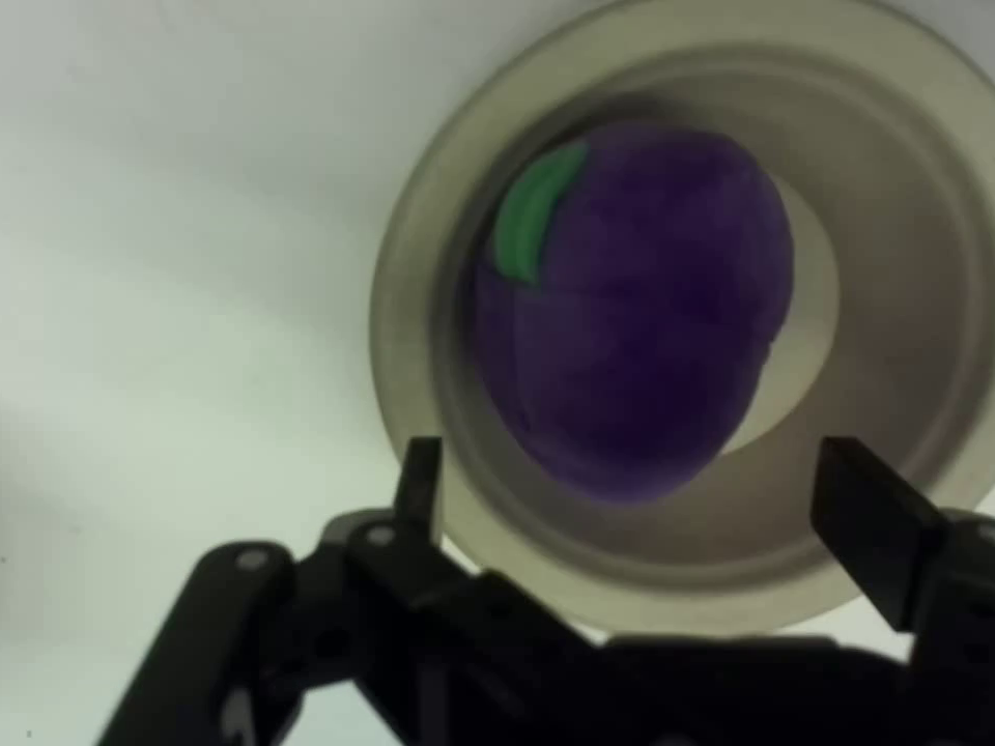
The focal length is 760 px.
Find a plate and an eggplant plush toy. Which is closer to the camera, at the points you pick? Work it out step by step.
Plate: at (402, 321), depth ≈ 17.8 cm
Eggplant plush toy: at (641, 312), depth ≈ 13.3 cm
Depths: 13.3 < 17.8
Answer: eggplant plush toy
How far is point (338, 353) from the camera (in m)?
0.214
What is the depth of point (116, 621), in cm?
24.1
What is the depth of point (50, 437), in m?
0.223
